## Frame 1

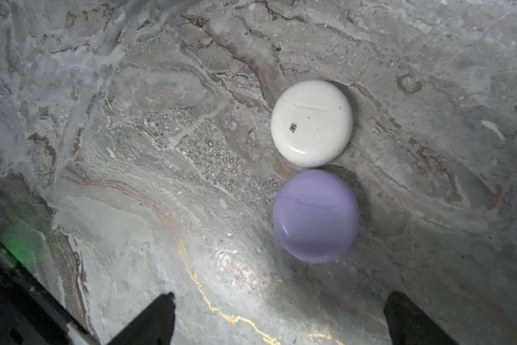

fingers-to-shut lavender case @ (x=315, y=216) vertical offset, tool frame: Up 7 millimetres.
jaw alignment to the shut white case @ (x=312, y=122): Right 20 millimetres, up 47 millimetres.
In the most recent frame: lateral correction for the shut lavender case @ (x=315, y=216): Right 20 millimetres.
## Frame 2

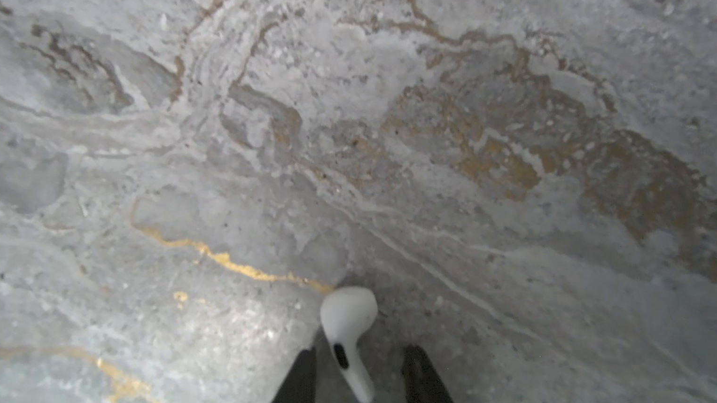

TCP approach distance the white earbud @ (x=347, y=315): 6 millimetres.
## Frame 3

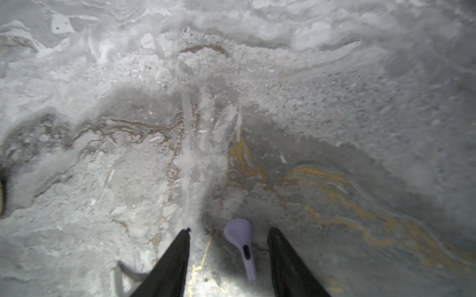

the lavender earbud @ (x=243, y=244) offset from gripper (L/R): Right 9 millimetres.
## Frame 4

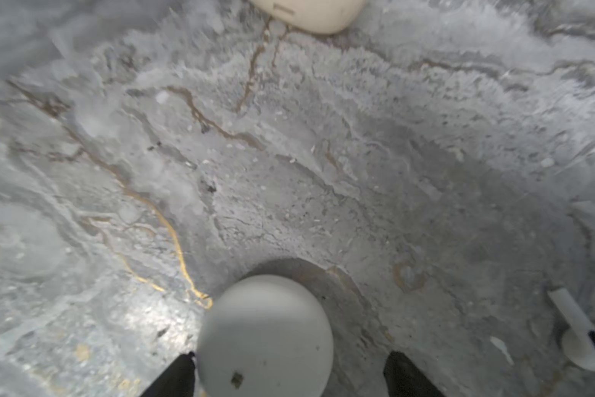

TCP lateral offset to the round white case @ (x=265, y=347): Left 8 millimetres.
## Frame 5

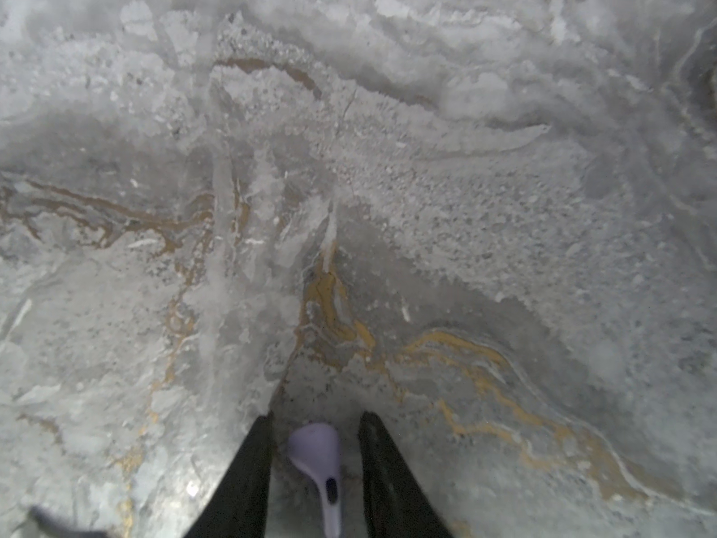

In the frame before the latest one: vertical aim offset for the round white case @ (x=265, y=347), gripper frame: Up 14 millimetres.
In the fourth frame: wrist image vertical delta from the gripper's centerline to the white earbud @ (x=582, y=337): Up 5 millimetres.
